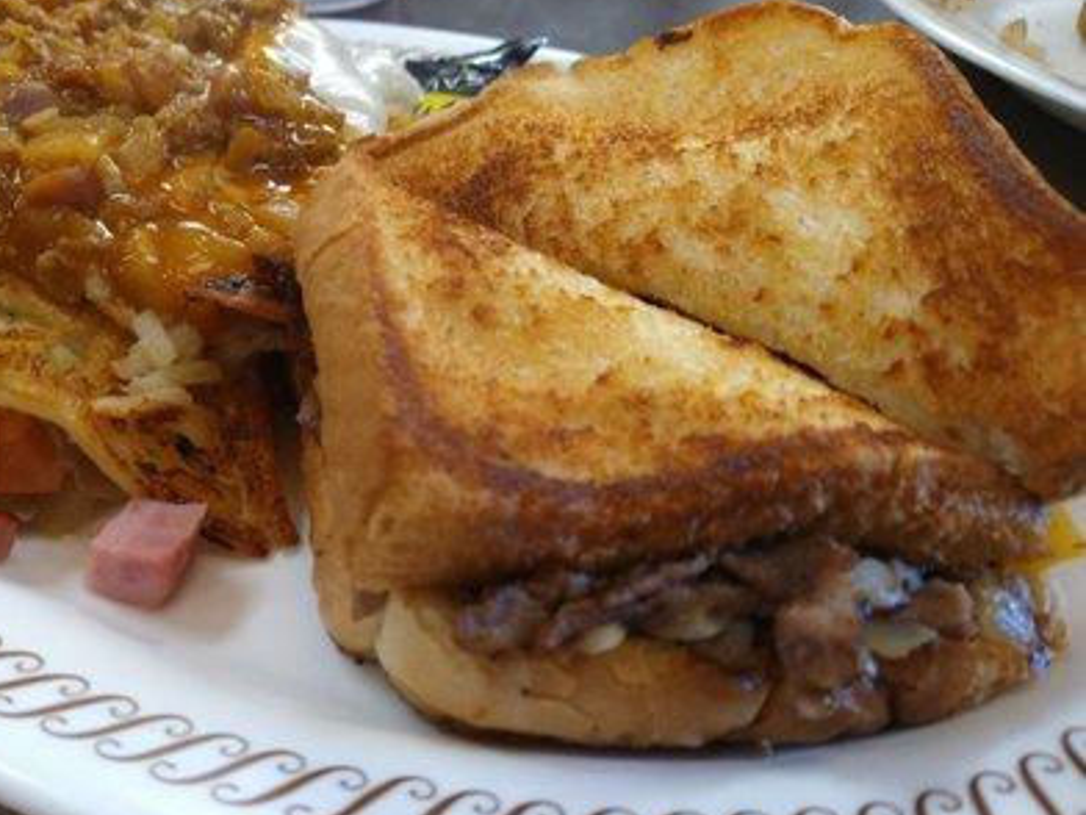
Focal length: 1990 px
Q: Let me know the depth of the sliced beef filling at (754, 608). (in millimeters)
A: 287
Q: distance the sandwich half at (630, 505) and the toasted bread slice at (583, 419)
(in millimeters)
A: 20
